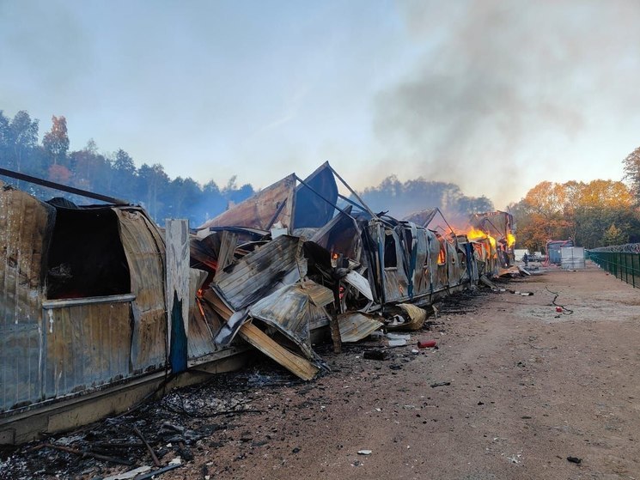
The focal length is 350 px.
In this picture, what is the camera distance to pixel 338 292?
8530mm

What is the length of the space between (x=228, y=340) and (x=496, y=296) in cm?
1546

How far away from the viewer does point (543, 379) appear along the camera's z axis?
211 inches

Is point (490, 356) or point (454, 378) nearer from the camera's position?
point (454, 378)

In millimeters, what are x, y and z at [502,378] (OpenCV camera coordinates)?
(2860, 2164, 5515)

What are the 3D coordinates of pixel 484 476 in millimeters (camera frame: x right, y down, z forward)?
(1367, 1959, 2923)

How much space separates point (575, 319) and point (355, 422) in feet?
29.8

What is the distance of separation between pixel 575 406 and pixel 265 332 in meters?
4.41

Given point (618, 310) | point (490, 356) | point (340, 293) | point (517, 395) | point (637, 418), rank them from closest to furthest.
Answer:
1. point (637, 418)
2. point (517, 395)
3. point (490, 356)
4. point (340, 293)
5. point (618, 310)

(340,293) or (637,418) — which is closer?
(637,418)

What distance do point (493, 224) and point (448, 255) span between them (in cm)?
2167

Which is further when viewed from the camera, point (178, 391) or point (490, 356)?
point (490, 356)

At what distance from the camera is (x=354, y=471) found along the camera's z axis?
3102 millimetres

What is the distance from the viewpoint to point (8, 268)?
3.30 metres

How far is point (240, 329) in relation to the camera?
18.5 feet

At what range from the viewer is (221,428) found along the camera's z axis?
13.1ft

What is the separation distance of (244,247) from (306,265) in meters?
1.28

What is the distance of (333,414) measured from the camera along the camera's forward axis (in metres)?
4.39

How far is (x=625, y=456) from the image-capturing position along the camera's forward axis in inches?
124

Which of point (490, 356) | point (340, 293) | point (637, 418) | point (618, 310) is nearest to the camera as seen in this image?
point (637, 418)

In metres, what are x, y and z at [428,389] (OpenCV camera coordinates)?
(1.58, 2.18, 5.14)

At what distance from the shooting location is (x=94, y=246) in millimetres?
5148

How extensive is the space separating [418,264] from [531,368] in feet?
25.5
